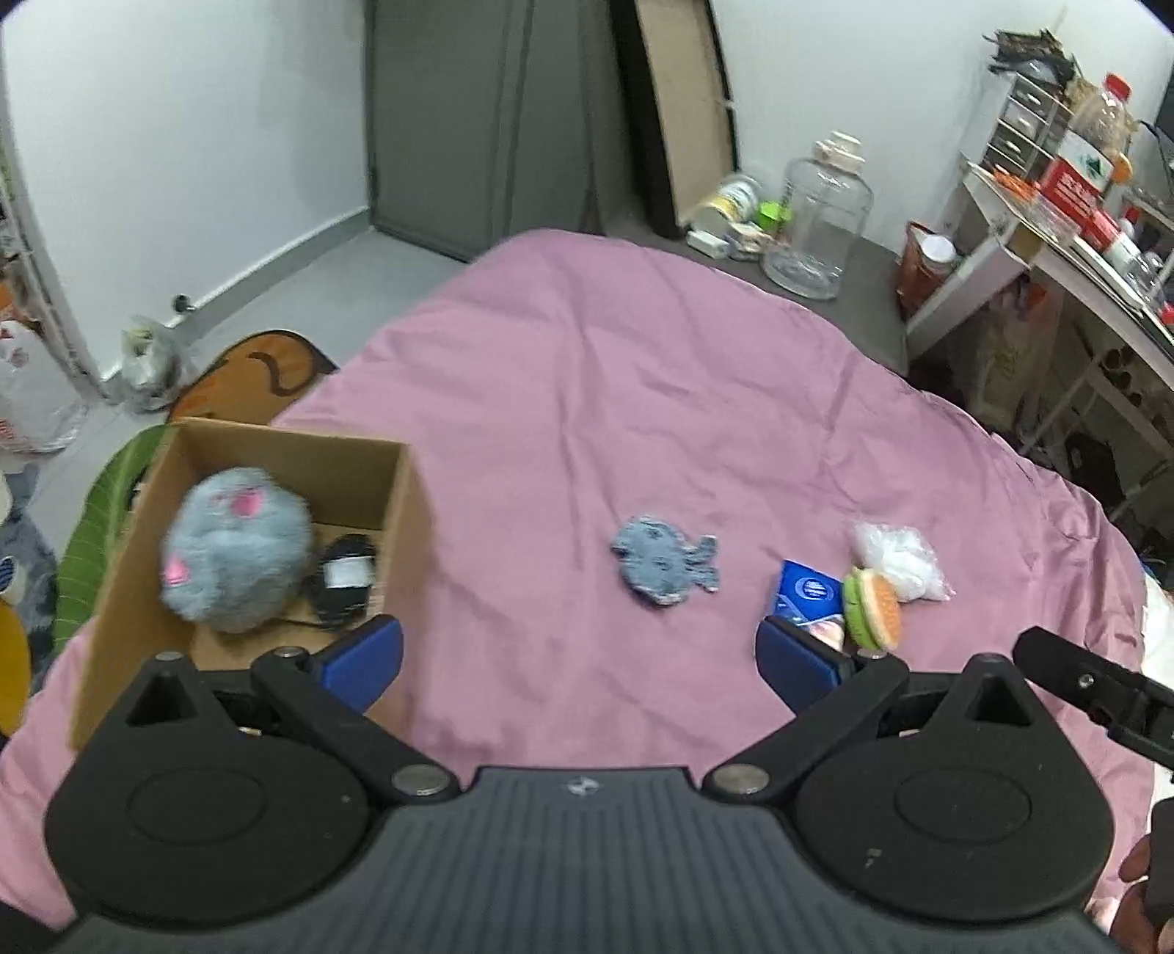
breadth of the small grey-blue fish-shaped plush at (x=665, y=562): 2.9 inches
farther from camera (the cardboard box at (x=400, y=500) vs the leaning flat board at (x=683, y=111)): the leaning flat board
